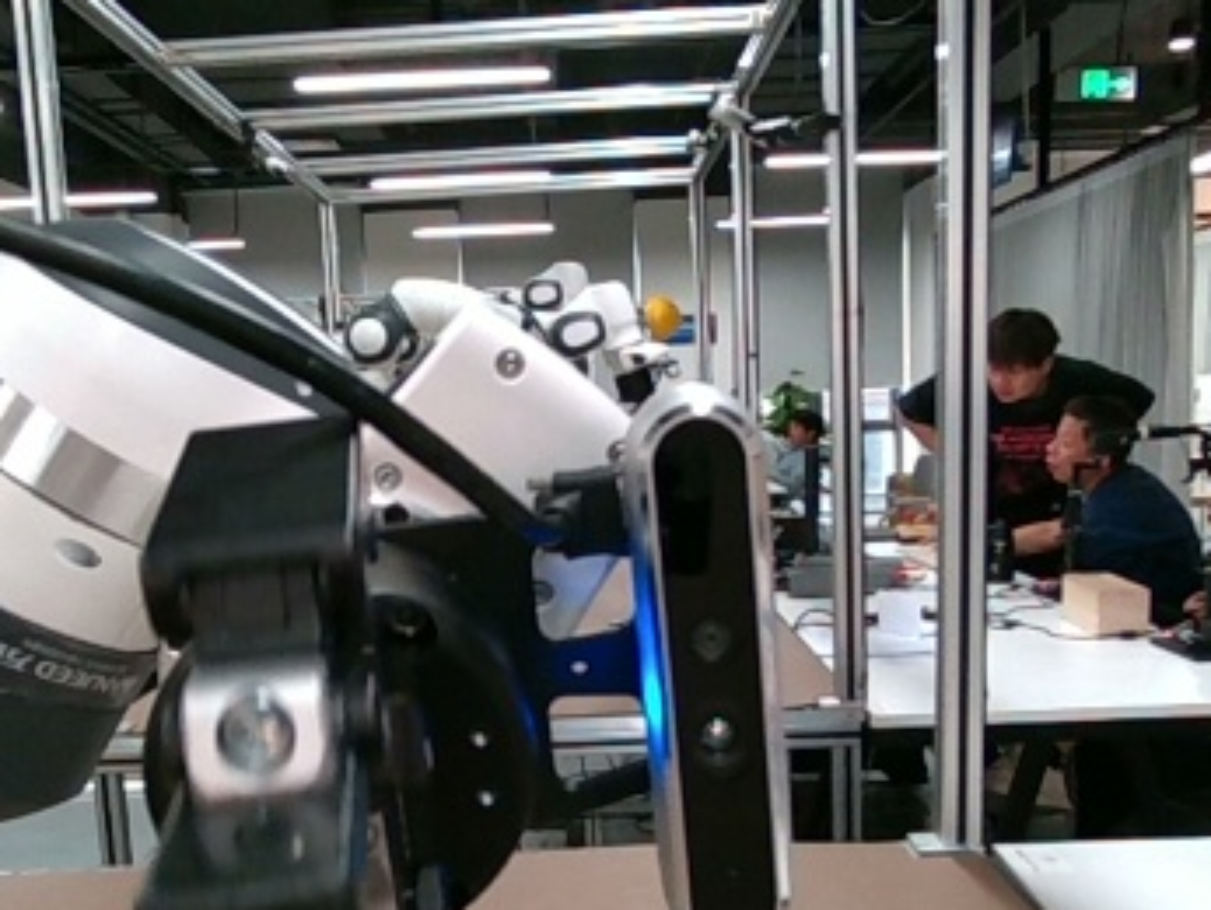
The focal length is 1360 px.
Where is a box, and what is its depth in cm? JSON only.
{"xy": [1100, 603], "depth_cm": 276.2}
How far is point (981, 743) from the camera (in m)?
1.402
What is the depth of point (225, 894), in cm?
16.6
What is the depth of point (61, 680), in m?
0.308
